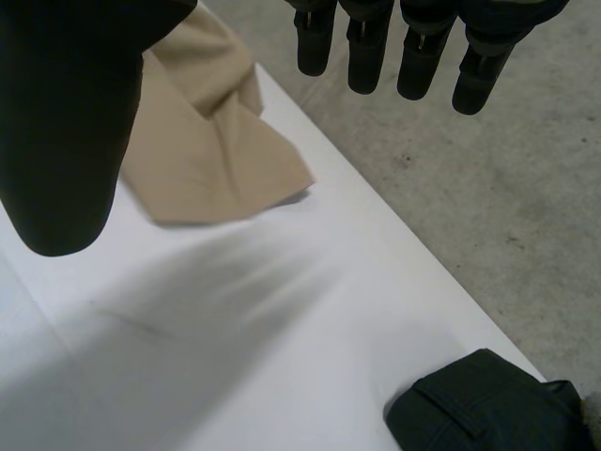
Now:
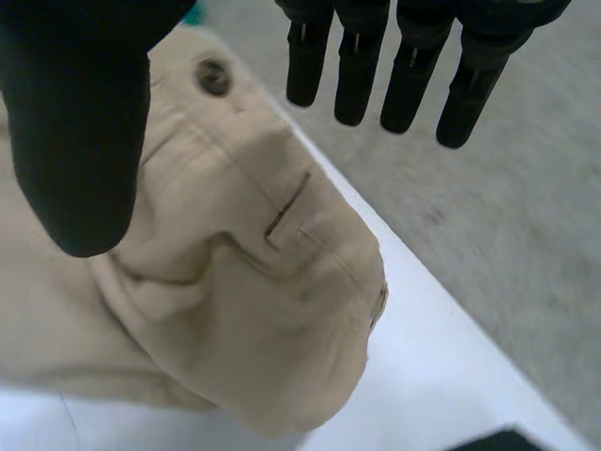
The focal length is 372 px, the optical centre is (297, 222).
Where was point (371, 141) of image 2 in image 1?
[340, 88]
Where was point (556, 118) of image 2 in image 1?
[523, 61]
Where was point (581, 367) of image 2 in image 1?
[531, 295]
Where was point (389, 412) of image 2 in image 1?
[379, 344]
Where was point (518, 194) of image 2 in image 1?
[484, 137]
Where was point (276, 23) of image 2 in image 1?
out of view
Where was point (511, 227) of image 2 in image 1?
[476, 170]
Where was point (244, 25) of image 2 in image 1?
out of view
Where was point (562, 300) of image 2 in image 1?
[518, 236]
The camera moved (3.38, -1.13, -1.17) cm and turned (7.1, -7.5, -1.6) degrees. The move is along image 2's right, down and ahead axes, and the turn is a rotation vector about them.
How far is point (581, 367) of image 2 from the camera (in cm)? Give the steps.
Same point in image 1: (531, 295)
Lens distortion: small
Without the rotation = (531, 295) rotated by (-7.1, 7.5, 1.6) degrees = (613, 363)
Shift in x = 613 − 581 = 32 px
Pixels from centre = 613 − 297 = 316 px
Depth = (focal length × move right − pixels from centre × move ahead) ÷ shift = (372 × 3.38 − 316 × (-1.17)) ÷ 32 = (1257.36 − (-369.72)) ÷ 32 = 1627.08 ÷ 32 = 50.8 cm
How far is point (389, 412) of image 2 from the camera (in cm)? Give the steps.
Same point in image 1: (379, 344)
Lens distortion: small
Without the rotation = (379, 344) rotated by (-7.1, 7.5, 1.6) degrees = (433, 407)
Shift in x = 433 − 389 = 44 px
Pixels from centre = 433 − 297 = 136 px
Depth = (focal length × move right − pixels from centre × move ahead) ÷ shift = (372 × 3.38 − 136 × (-1.17)) ÷ 44 = (1257.36 − (-159.12)) ÷ 44 = 1416.48 ÷ 44 = 32.2 cm
